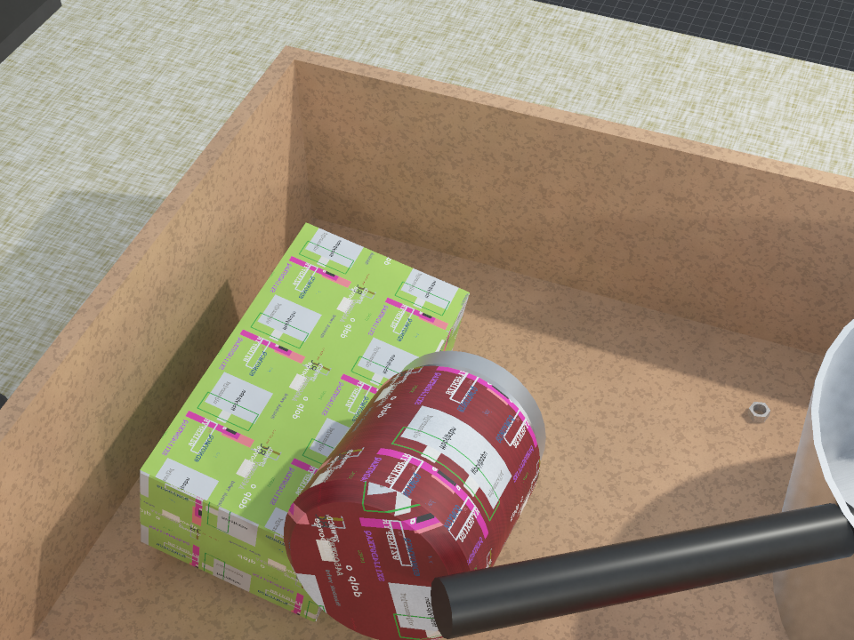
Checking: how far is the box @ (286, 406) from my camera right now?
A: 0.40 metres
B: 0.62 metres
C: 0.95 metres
B
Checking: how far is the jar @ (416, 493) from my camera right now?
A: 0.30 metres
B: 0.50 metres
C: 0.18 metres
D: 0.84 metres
B
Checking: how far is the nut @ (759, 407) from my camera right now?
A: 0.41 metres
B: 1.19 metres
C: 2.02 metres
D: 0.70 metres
D
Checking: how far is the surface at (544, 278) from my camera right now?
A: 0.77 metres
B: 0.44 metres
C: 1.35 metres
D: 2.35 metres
A
